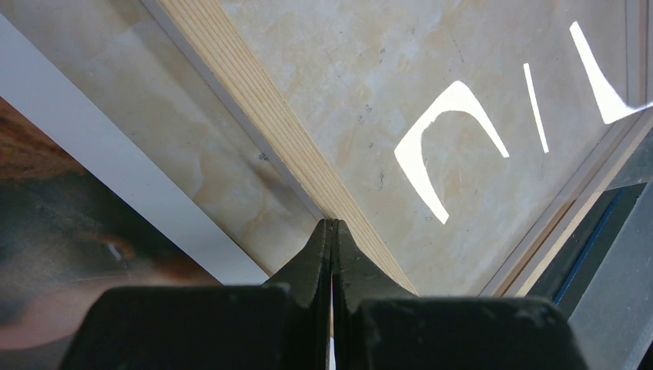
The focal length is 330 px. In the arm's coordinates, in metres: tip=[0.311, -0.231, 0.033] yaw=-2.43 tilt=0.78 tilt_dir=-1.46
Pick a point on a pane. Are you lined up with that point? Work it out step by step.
Pane: at (447, 131)
Where the gripper would land, going straight down: (312, 215)
Error right in the image ≈ 0.092 m
Error up in the image ≈ 0.038 m
Image right, in the arm's axes = (cos(yaw), sin(yaw)) = (cos(-2.43), sin(-2.43)) = (-0.757, -0.653)
Image up, in the arm's axes = (-sin(yaw), cos(yaw)) = (0.653, -0.757)
Move = error right × image right + error up × image up = 0.092 × (-0.757, -0.653) + 0.038 × (0.653, -0.757) = (-0.045, -0.089) m
Target = tip + move = (0.311, -0.231) + (-0.045, -0.089) = (0.266, -0.320) m
Length of the move = √((-0.045)² + (-0.089)²) = 0.100 m
Lined up (within 0.02 m)? 0.100 ≥ 0.02, so no
